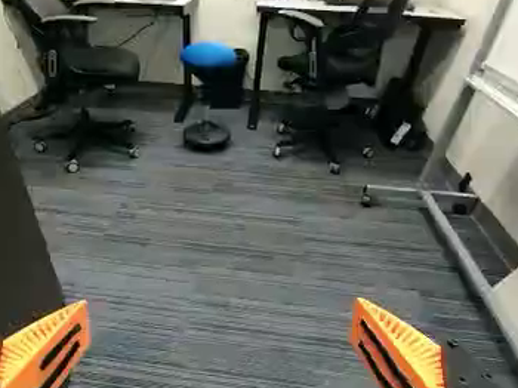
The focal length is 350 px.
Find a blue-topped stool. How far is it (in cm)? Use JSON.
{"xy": [219, 65], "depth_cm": 192.8}
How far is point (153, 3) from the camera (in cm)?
214.3
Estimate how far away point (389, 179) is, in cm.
206.5
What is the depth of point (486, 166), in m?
1.757
